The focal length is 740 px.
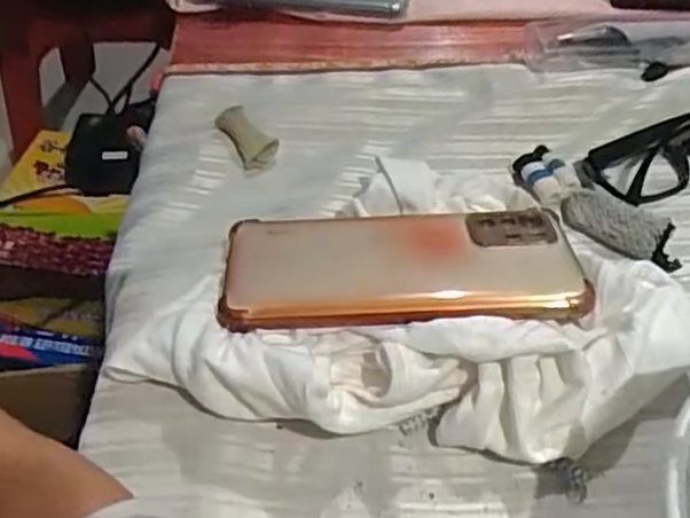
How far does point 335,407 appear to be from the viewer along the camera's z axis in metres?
0.294

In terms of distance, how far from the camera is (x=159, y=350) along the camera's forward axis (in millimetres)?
316

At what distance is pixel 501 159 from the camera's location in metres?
0.424

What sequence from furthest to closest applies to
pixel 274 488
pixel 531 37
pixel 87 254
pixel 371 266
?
pixel 87 254
pixel 531 37
pixel 371 266
pixel 274 488

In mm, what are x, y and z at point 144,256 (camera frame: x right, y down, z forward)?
(-103, -1, 382)

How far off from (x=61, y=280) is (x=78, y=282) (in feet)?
0.062

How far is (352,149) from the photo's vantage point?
441 mm

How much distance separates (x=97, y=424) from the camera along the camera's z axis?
31.5 centimetres

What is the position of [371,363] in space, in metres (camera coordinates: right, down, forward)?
(0.012, 0.045, 0.317)

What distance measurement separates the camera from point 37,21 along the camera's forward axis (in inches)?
33.12

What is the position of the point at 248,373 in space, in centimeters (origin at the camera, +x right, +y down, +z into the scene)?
(-3.9, 4.5, 29.5)

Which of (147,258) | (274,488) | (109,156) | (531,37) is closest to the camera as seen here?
(274,488)

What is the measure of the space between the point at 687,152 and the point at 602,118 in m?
0.051

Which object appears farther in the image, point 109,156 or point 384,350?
point 109,156

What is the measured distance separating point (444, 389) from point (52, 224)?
62.5cm

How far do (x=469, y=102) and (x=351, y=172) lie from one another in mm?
90

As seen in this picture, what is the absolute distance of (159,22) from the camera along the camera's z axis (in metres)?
0.717

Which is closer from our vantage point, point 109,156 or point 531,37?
point 531,37

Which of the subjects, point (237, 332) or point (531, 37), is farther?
point (531, 37)

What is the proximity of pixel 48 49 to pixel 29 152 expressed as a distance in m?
0.136

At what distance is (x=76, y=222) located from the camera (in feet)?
2.629

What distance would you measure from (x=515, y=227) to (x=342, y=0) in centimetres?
26.5

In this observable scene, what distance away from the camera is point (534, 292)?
1.039 ft
